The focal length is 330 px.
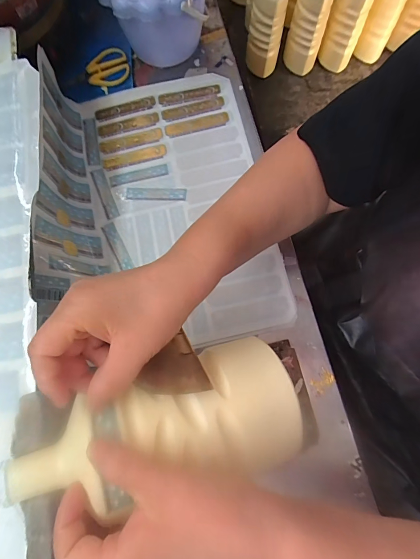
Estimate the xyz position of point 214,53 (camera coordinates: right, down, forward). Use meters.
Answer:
(0.006, -0.349, 0.527)

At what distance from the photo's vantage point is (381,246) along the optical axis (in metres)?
0.302

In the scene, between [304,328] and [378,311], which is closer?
[378,311]

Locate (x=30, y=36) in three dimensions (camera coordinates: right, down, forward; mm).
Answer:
(-227, -306, 420)

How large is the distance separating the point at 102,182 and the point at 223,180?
6.76 inches

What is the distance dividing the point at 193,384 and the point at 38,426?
4.71 inches

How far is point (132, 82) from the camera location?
508mm

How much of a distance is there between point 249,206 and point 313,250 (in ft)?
0.965

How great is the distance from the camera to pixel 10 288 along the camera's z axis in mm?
301

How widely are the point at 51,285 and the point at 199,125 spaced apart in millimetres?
308

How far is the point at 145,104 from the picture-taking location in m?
0.506

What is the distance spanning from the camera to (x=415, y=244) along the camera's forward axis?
0.257 m

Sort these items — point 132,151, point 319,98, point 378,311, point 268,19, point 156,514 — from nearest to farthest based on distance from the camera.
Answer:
point 156,514 → point 378,311 → point 132,151 → point 268,19 → point 319,98

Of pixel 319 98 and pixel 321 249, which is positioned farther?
pixel 319 98

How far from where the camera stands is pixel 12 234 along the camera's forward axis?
0.315 meters

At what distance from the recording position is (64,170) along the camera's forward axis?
0.434m

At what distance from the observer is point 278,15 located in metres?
0.710

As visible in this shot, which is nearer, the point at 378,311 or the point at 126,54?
the point at 378,311

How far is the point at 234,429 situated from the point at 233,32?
1056 millimetres

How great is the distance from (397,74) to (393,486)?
47.0 centimetres

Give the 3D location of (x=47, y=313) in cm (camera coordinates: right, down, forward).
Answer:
(-17.6, 3.7, 35.3)

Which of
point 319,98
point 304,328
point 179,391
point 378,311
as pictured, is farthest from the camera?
point 319,98

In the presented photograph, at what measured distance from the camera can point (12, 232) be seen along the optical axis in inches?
12.39
